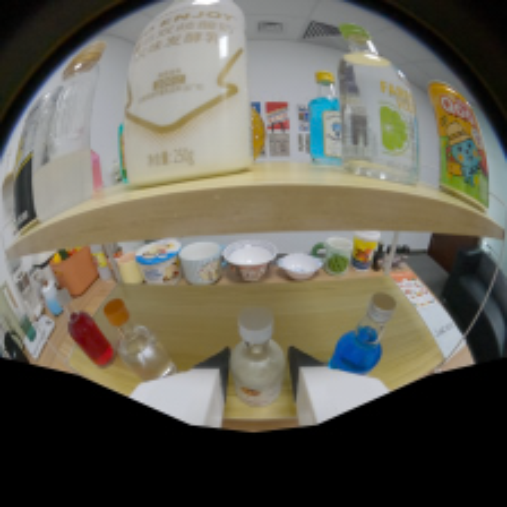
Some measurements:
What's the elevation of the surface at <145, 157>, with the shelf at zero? 18.0 centimetres.
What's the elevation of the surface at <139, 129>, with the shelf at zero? 19.0 centimetres.
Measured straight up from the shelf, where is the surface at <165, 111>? 19.3 centimetres.
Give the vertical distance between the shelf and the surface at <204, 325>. 0.0 centimetres.
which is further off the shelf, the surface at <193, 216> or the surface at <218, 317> The surface at <193, 216>.
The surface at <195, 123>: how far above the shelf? 18.7 centimetres.
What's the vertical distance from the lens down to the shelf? 17.4 centimetres.
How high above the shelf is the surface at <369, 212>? 16.3 centimetres.
